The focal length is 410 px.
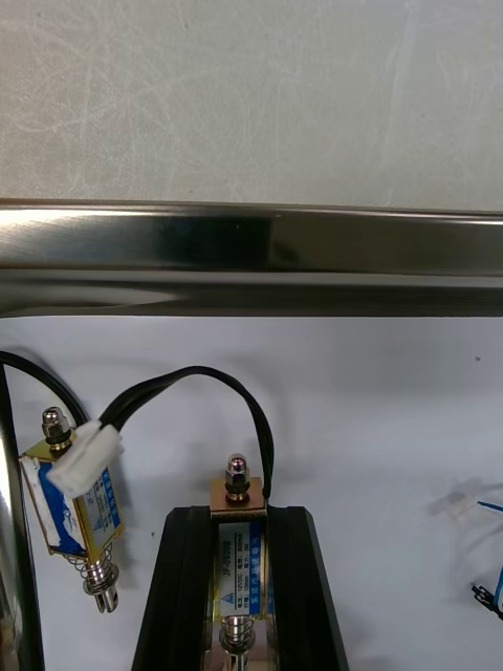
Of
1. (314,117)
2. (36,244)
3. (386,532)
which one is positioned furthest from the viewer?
(386,532)

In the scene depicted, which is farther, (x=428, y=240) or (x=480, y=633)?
(x=480, y=633)

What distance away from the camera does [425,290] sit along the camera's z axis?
10.3 cm

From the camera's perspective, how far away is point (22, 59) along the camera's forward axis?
3.48 inches

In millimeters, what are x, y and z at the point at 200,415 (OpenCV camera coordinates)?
(-11, 24, 110)

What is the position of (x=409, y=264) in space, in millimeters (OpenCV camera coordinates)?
(30, -11, 74)

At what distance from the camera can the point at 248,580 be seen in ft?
0.318

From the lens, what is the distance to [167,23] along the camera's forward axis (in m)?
0.089

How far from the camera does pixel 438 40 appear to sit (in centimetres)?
9.4

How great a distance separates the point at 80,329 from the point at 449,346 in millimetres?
97

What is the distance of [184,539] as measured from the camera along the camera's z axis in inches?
3.47

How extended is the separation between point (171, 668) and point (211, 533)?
30 mm

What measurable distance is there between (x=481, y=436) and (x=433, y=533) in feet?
0.113

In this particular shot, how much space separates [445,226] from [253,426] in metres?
0.068

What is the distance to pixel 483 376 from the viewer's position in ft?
0.373

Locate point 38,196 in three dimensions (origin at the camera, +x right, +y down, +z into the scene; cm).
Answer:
(-4.7, -3.0, 9.5)

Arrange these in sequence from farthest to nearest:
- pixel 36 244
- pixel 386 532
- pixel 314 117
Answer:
pixel 386 532 → pixel 314 117 → pixel 36 244

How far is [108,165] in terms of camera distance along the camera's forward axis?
95 mm

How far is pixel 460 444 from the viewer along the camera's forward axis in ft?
0.389

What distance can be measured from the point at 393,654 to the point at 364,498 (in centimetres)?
6.5

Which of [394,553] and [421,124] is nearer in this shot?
[421,124]

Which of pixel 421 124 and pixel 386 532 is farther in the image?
pixel 386 532
